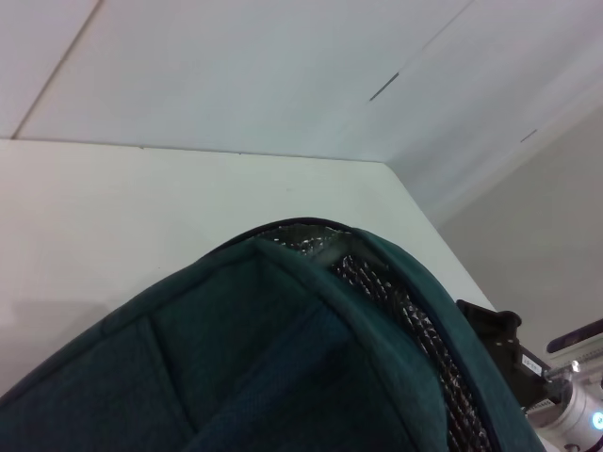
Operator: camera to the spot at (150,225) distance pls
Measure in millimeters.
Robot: The depth is 444 millimeters.
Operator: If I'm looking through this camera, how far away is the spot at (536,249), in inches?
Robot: That's 61.2 inches.
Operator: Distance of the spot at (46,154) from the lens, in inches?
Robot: The spot at (46,154) sits about 16.2 inches away.
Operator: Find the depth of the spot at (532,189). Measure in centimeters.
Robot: It's roughly 156.1 centimeters from the lens.
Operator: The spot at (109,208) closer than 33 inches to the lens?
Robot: yes
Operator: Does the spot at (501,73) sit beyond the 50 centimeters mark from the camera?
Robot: yes
